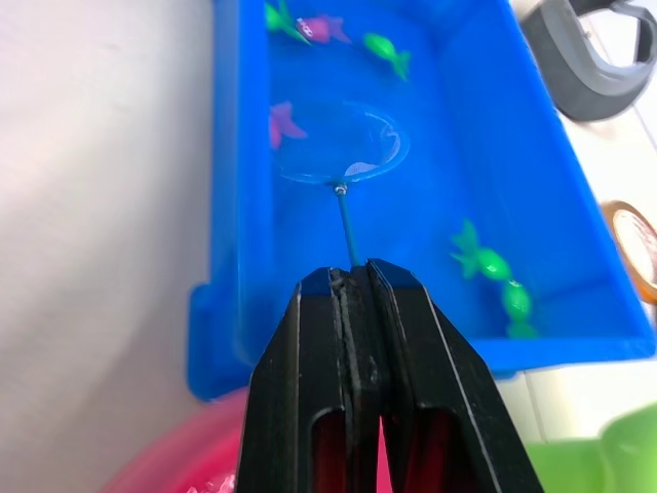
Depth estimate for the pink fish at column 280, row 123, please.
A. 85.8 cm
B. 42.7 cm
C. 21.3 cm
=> C
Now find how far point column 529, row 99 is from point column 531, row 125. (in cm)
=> 1.6 cm
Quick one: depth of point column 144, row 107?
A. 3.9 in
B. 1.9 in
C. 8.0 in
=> C
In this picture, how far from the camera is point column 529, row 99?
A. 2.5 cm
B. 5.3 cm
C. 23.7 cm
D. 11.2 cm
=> C
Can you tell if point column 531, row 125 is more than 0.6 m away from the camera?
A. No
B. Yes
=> A
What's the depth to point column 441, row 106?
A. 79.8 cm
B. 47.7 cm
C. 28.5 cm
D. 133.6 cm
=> C
